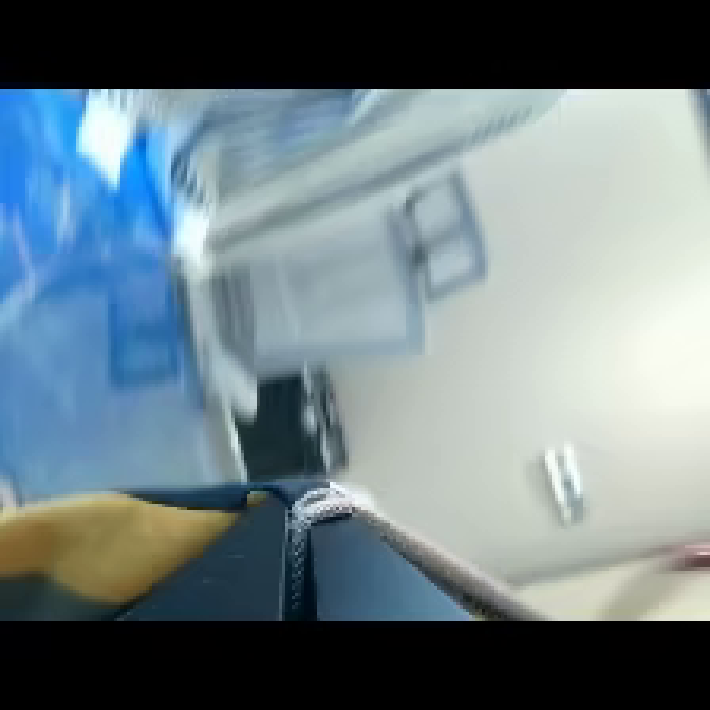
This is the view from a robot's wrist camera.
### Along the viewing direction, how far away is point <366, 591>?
101 millimeters.

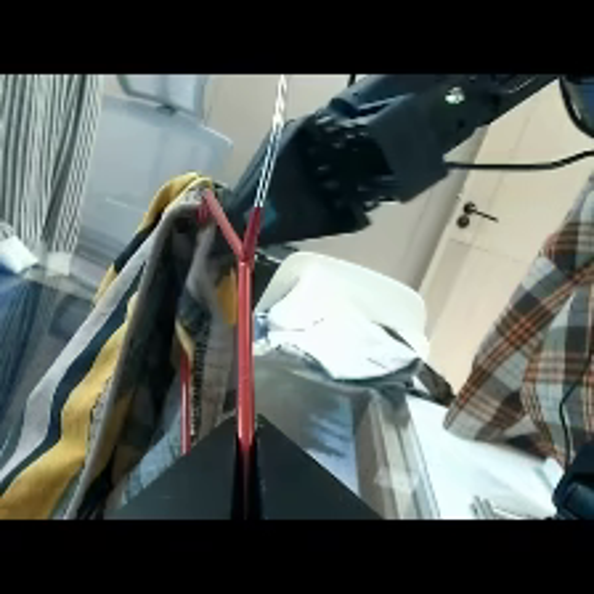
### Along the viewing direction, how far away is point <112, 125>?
2004 millimeters.

